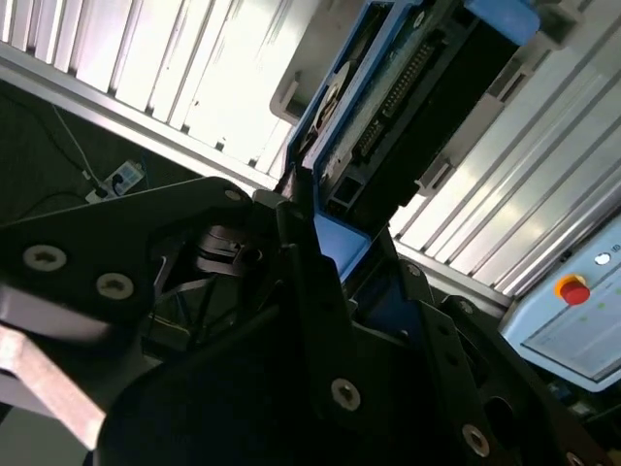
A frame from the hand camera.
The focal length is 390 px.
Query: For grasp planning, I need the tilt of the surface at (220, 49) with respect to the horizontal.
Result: Approx. 0 degrees.
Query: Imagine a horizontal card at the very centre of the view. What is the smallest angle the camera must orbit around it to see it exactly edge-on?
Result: Approx. 59 degrees.
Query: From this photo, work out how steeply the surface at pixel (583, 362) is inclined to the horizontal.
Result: Approx. 1 degree.
